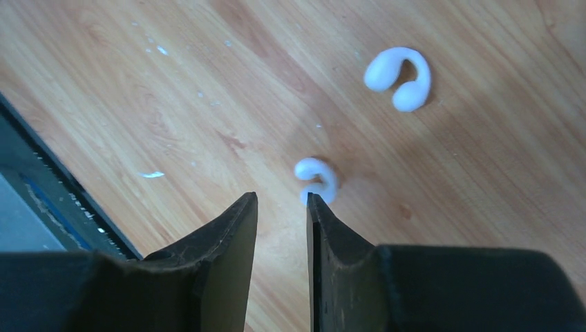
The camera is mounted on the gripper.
Is the white earbud near 381,75 less than 17 cm away from the gripper tips or not? (Y/N)
Answer:
Y
